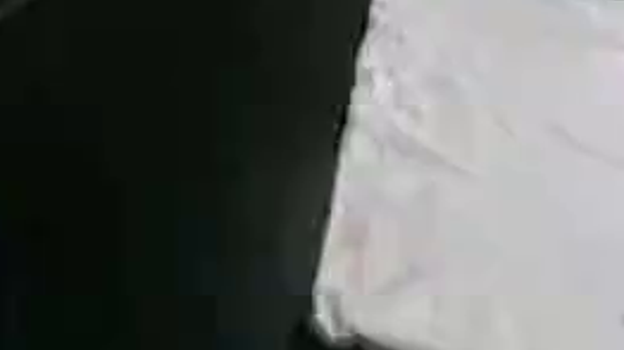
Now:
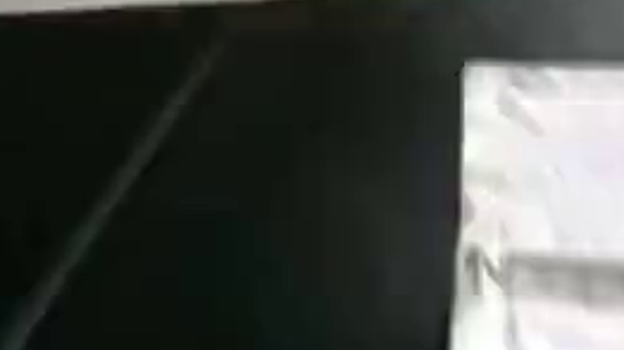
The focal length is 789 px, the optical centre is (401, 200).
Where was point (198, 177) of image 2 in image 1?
[64, 43]
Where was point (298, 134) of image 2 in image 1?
[184, 29]
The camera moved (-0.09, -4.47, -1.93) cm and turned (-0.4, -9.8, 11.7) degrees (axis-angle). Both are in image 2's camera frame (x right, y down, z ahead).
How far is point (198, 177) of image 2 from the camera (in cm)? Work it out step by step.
Match in image 1: (64, 43)
Lens distortion: small
Corrected for the turn = (64, 43) rotated by (0.4, 9.8, -11.7) degrees = (190, 101)
Disparity in y = 101 - 177 = -76 px
Pixels from centre = 101 - 200 = -99 px
Depth = (focal length * move down - pixels from centre * move ahead) / disparity = (789 * (-4.47) - (-99) * (-1.93)) / (-76) = (-3526.83 - 191.07) / (-76) = -3717.9 / (-76) = 48.9 cm
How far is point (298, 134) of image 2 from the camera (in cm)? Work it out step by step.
Match in image 1: (184, 29)
Lens distortion: small
Corrected for the turn = (184, 29) rotated by (0.4, 9.8, -11.7) degrees = (294, 62)
Disparity in y = 62 - 134 = -72 px
Pixels from centre = 62 - 200 = -138 px
Depth = (focal length * move down - pixels from centre * move ahead) / disparity = (789 * (-4.47) - (-138) * (-1.93)) / (-72) = (-3526.83 - 266.34) / (-72) = -3793.17 / (-72) = 52.7 cm
